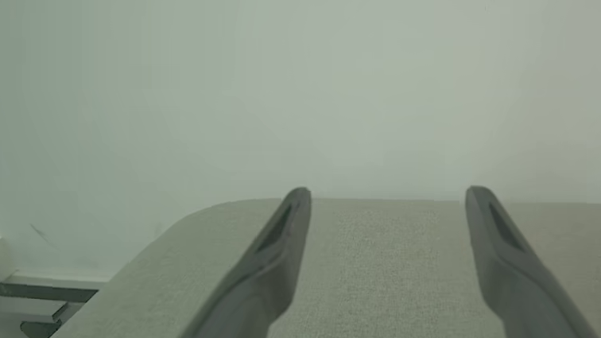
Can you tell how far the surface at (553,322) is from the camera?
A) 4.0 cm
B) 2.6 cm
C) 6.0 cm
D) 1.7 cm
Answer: C) 6.0 cm
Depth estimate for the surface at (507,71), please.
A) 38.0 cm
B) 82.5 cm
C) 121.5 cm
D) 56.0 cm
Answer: D) 56.0 cm
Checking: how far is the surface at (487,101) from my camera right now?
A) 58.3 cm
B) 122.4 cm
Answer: A) 58.3 cm
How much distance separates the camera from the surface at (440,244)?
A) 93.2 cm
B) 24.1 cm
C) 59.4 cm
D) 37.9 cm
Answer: D) 37.9 cm
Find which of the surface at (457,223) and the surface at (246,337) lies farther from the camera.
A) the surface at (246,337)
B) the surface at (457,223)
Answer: B) the surface at (457,223)
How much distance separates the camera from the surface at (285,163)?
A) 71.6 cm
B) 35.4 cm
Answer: A) 71.6 cm
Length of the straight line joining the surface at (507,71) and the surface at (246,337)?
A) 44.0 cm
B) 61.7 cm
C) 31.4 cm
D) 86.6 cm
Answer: B) 61.7 cm
